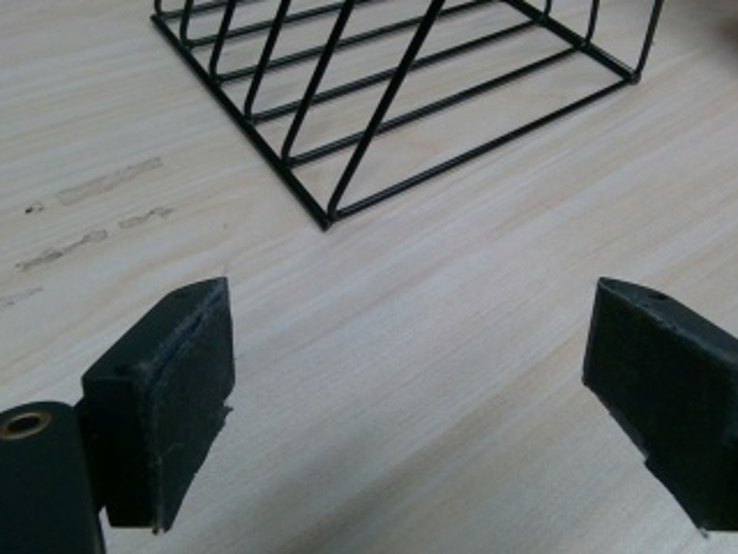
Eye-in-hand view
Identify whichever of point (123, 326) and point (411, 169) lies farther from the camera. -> Point (411, 169)
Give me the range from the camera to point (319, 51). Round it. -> 25 centimeters
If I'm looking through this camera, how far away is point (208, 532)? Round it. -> 13 centimeters
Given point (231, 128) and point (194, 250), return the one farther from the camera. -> Point (231, 128)
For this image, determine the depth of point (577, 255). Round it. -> 19 centimeters
